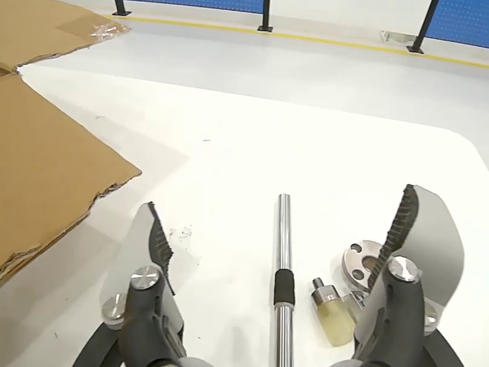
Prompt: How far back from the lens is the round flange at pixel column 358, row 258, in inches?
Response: 11.2in.

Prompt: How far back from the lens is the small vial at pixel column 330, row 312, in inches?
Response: 9.9in.

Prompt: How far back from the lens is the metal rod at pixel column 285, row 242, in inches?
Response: 12.3in.

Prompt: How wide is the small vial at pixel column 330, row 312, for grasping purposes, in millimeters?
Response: 26mm.

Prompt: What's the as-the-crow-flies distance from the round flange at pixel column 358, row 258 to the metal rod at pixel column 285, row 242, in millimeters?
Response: 77mm.

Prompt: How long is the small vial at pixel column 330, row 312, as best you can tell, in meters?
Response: 0.062m.

